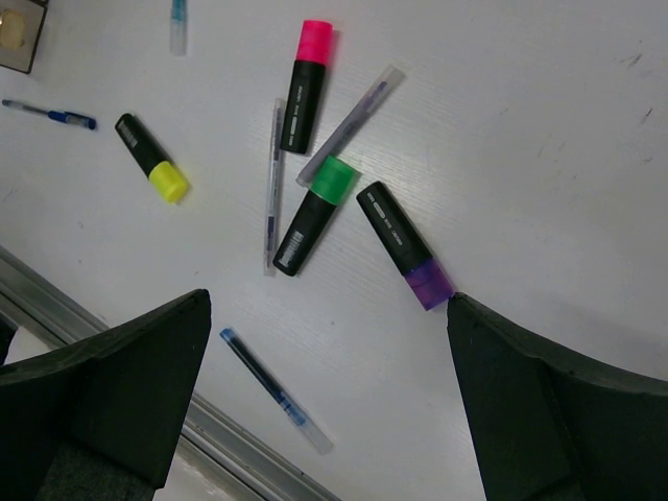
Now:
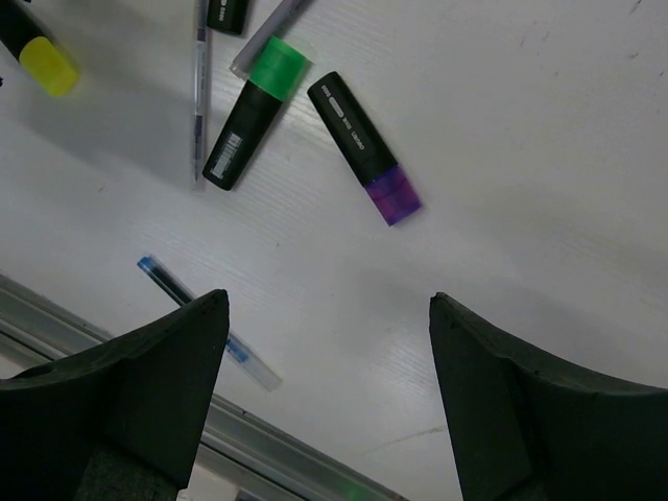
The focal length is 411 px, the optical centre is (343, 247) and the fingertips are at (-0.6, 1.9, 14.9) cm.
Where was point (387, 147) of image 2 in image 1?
[423, 242]
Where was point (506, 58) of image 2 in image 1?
[527, 166]
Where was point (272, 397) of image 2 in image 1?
[325, 460]
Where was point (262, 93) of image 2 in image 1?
[320, 200]
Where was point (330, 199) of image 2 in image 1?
[376, 286]
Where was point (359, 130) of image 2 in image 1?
[398, 229]
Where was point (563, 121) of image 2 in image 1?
[584, 219]
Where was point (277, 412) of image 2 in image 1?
[328, 475]
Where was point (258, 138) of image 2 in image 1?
[316, 234]
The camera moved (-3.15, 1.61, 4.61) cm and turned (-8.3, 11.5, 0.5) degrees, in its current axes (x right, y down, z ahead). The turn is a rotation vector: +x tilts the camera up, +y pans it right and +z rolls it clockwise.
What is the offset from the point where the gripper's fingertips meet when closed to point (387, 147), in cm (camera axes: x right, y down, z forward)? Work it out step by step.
In image 1: (423, 242)
Lens distortion: small
Without the rotation = (423, 242) rotated by (8.3, -11.5, -0.5) degrees = (340, 182)
Shift in x = 340 - 387 = -47 px
Pixels from centre = 340 - 343 = -3 px
Depth = (focal length * move right - pixels from centre * move ahead) / shift = (411 * (-3.15) - (-3) * 4.61) / (-47) = (-1294.65 - (-13.83)) / (-47) = -1280.82 / (-47) = 27.3 cm
Right of the camera = (x - centre x) * depth / focal length = (387 - 343) * 27.3 / 411 = 2.9 cm
Down from the camera = (y - centre y) * depth / focal length = (147 - 247) * 27.3 / 411 = -6.6 cm
From the fingertips = (right, down, depth) - fingertips = (2.9, -6.6, 27.3) - (-0.6, 1.9, 14.9) = (3.5, -8.5, 12.4) cm
Would the fingertips close on that exact spot? no
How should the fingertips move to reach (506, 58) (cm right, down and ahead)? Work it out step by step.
In image 1: (527, 166)
Lens distortion: small
Without the rotation = (527, 166) rotated by (8.3, -11.5, -0.5) degrees = (439, 108)
Shift in x = 439 - 506 = -67 px
Pixels from centre = 439 - 343 = 96 px
Depth = (focal length * move right - pixels from centre * move ahead) / shift = (411 * (-3.15) - 96 * 4.61) / (-67) = (-1294.65 - 442.56) / (-67) = -1737.21 / (-67) = 25.9 cm
Right of the camera ~ 10.4 cm
Down from the camera ~ -12.0 cm
From the fingertips = (right, down, depth) - fingertips = (10.4, -12.0, 25.9) - (-0.6, 1.9, 14.9) = (11.0, -13.9, 11.0) cm
Would the fingertips close on that exact spot? no
